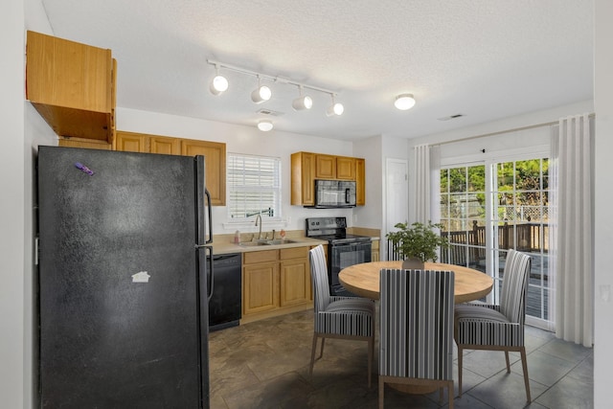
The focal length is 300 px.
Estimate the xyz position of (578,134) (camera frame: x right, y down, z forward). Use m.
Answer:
(2.70, -0.69, 2.98)

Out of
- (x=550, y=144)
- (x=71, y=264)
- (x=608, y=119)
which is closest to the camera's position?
(x=608, y=119)

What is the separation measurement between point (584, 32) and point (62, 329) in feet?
10.7

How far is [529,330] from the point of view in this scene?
3.33 metres

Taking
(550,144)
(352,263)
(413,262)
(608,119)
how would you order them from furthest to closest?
(352,263), (550,144), (413,262), (608,119)

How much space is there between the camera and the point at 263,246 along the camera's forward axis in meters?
3.58

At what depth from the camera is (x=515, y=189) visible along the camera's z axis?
12.0 ft

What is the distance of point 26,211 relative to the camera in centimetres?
124

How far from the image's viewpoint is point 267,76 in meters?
2.42

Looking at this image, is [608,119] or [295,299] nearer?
[608,119]

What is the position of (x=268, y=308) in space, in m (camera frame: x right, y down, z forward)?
(-0.46, 1.26, 3.62)

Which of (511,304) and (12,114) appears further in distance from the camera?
(511,304)

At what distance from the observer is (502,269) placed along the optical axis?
380 cm

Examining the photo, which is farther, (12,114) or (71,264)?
(71,264)

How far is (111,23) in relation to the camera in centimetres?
179

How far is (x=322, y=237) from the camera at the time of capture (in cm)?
448

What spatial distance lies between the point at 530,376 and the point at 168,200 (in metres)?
2.99

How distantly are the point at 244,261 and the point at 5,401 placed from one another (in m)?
2.39

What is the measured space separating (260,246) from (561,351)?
3167mm

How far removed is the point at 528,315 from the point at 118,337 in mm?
4140

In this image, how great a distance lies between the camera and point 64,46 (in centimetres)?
134

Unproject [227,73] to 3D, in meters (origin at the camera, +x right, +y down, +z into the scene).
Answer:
(-0.63, -1.05, 2.41)

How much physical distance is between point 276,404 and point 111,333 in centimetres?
121
